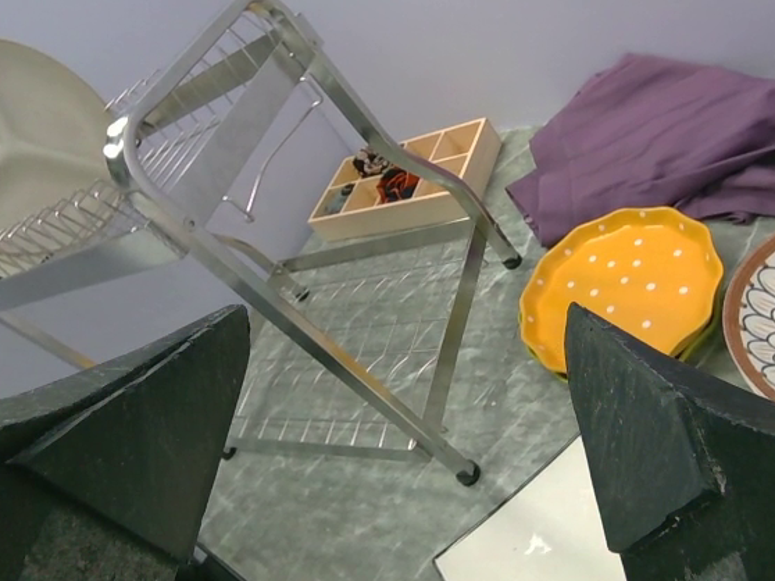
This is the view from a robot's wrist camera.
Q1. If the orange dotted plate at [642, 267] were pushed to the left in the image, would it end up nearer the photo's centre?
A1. yes

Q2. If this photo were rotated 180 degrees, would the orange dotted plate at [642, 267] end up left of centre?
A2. yes

